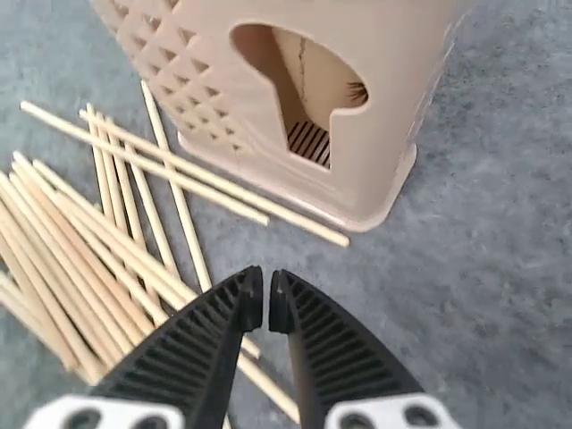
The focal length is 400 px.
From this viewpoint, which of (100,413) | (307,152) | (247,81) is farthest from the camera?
(307,152)

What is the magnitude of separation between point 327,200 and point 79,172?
165 millimetres

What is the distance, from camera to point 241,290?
11.8cm

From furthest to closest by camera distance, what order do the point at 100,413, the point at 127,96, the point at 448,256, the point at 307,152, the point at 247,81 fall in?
the point at 127,96, the point at 448,256, the point at 307,152, the point at 247,81, the point at 100,413

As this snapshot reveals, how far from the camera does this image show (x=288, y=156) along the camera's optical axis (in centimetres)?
18.9

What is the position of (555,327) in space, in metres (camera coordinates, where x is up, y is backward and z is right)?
(-0.056, -0.199, 0.128)

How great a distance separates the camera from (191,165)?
0.817 feet

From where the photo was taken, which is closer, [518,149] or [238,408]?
[238,408]

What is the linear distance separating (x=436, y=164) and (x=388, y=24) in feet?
0.514

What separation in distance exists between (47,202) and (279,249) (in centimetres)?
14.6

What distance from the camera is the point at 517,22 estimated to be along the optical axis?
0.272 metres

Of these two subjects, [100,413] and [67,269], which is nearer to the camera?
[100,413]

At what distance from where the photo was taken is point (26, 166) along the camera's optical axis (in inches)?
10.22

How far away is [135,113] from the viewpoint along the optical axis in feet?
0.900

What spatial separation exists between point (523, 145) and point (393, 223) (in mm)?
92

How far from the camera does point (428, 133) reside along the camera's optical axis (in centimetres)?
24.7

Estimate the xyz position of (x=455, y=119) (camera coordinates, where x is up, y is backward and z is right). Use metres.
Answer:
(0.059, -0.249, 0.099)

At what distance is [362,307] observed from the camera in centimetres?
21.2

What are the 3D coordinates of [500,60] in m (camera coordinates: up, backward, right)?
(0.100, -0.262, 0.133)

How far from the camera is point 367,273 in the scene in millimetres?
218

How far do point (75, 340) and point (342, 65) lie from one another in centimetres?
19.4

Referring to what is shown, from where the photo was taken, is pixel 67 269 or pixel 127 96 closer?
pixel 67 269

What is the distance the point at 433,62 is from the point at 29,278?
0.238m
